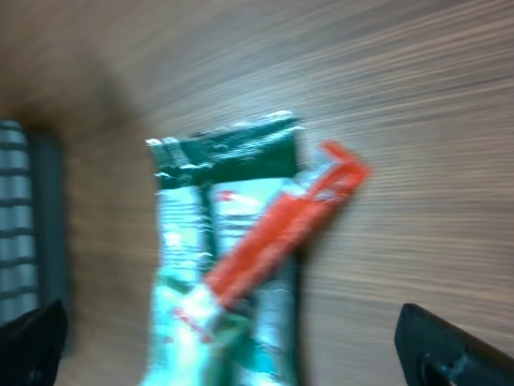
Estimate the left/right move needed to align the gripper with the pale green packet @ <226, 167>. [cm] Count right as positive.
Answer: -0.5
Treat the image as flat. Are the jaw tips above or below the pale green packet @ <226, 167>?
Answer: below
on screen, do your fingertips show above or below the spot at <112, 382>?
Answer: above
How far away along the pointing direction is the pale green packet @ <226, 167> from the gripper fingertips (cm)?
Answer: 17.1
